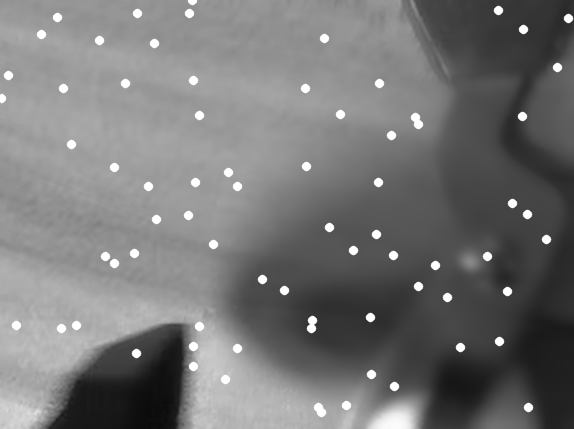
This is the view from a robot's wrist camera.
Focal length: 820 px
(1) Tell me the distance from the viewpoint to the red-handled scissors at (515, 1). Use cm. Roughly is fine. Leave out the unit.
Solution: 10
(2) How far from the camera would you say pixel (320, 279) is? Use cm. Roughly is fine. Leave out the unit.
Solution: 11
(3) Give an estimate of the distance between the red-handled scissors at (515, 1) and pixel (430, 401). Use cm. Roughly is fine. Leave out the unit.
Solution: 5
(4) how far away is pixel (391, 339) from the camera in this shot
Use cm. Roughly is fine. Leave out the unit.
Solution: 10
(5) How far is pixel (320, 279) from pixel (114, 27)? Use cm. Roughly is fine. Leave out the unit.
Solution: 4
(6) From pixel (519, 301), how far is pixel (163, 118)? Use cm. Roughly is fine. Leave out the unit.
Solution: 5
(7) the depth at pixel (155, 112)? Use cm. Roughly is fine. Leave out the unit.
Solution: 11
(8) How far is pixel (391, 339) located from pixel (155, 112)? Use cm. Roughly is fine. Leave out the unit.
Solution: 4
